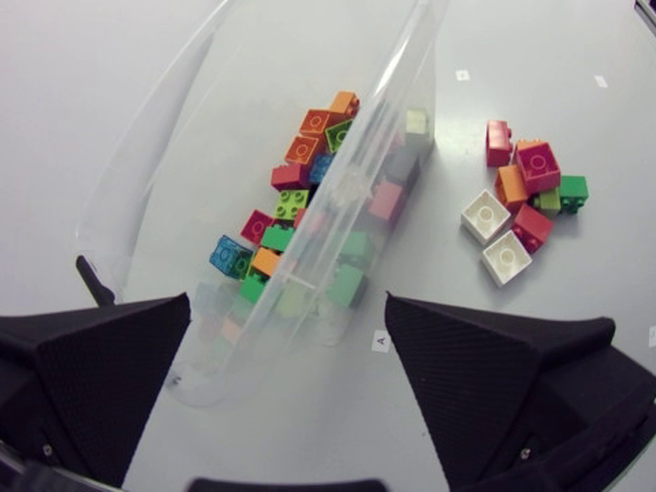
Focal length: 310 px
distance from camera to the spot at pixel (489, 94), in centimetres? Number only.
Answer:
27.5
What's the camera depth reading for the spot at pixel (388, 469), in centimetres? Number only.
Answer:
21.6
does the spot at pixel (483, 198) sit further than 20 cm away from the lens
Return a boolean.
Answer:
true
